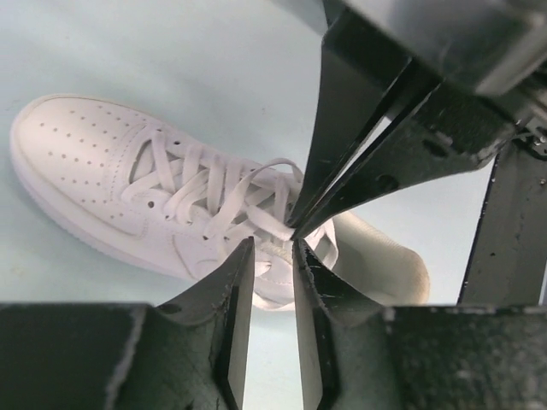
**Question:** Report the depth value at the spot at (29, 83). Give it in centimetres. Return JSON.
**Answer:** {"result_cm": 24.0}

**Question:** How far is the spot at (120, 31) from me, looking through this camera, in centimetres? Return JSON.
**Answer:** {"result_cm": 26.7}

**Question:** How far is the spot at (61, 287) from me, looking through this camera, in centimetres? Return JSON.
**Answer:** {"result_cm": 23.5}

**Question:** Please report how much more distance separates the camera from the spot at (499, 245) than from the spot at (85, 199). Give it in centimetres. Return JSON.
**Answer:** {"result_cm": 19.6}

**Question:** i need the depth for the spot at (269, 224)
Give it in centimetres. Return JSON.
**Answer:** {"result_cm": 17.6}

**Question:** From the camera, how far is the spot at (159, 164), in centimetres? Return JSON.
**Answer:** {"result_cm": 19.6}

